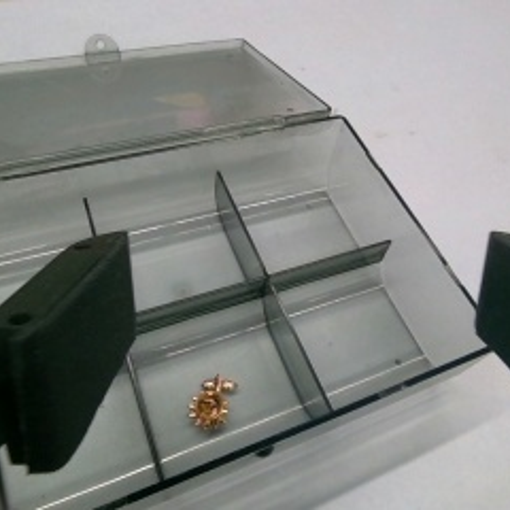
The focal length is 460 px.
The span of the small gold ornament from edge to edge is 1.5 cm.
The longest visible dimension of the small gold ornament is 2.1 cm.
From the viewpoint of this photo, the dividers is 17.7 cm away.
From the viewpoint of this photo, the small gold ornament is 17.6 cm away.
